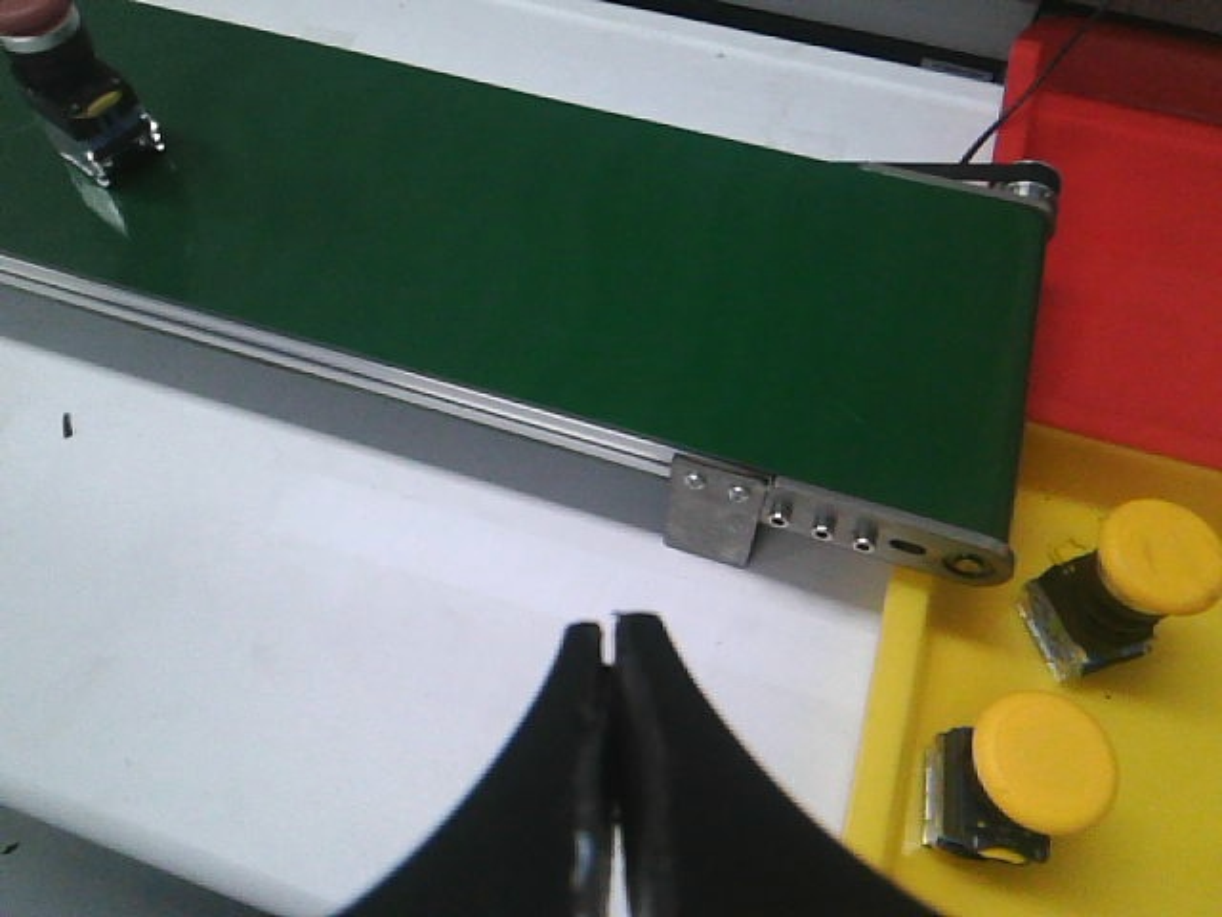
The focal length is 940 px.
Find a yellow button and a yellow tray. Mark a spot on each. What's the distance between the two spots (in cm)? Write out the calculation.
Yellow button: at (1041, 753), depth ~ 25.7 cm
Yellow tray: at (957, 648), depth ~ 35.1 cm
Offset in the image plane ~ 1.4 cm
Depth offset = 35.1 - 25.7 = 9.4 cm
Straight-line distance = sqrt(offset in the image plane**2 + depth offset**2) = sqrt(1.4**2 + 9.4**2) = 9.5 cm
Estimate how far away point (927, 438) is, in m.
0.317
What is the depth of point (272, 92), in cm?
40.8
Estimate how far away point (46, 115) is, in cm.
35.2
